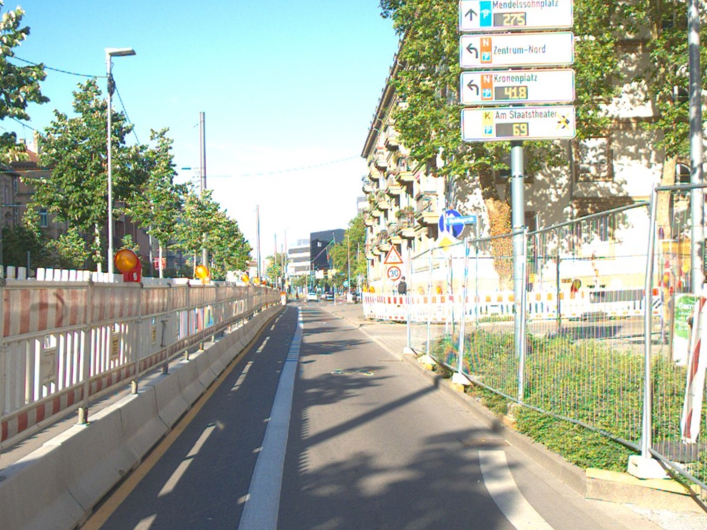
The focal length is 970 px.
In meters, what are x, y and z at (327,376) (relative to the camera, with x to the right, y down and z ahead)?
(-0.46, 1.89, 17.14)

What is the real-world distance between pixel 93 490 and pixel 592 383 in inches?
215

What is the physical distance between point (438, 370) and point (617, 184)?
26.9m

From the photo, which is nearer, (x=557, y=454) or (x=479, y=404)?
(x=557, y=454)

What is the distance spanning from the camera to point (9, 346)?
5271mm

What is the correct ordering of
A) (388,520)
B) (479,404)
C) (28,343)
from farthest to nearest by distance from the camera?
(479,404)
(388,520)
(28,343)

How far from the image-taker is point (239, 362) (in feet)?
65.5

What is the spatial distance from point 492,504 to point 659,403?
2.15 meters

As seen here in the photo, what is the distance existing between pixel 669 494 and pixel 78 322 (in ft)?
14.5

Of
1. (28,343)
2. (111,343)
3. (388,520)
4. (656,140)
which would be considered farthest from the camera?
(656,140)

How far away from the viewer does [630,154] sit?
4169cm

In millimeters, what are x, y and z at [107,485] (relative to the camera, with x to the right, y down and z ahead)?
(-1823, 1557, 7078)

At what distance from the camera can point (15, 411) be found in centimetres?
537

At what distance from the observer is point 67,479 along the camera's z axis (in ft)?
20.6

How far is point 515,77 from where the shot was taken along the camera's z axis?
15.7m

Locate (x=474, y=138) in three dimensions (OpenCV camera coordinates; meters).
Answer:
(1.94, -1.92, 15.64)

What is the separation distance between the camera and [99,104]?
2207 cm

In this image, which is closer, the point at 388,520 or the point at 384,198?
the point at 388,520

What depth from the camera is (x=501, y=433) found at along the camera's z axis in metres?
10.7

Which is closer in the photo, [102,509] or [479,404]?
[102,509]

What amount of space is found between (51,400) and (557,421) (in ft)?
16.4

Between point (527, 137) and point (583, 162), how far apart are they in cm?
2729

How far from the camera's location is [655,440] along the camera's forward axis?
7.36 metres
